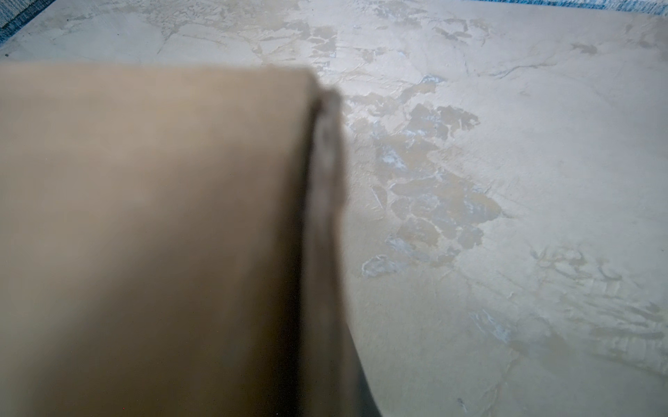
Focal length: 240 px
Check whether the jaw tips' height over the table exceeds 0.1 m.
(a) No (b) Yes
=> (a) No
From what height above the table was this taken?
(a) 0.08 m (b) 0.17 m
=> (b) 0.17 m
